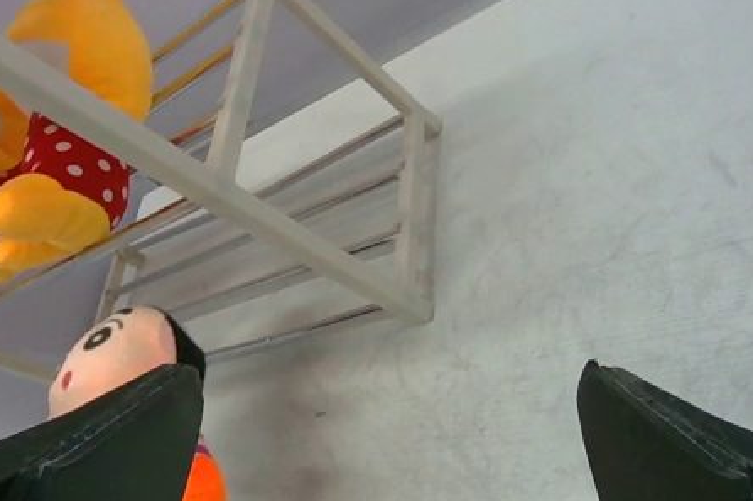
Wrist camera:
Which half of the picture (left or right) would you mask so that the held toy at (115, 360) disappears? Answer: left
Would a small move of the gripper to the camera's right take it farther from the yellow-orange toy at (41, 139)? Answer: yes
For a person standing where the camera is and facing the same way, which hand, left or right, is nearer to the yellow-orange toy at (41, 139)? Answer: left
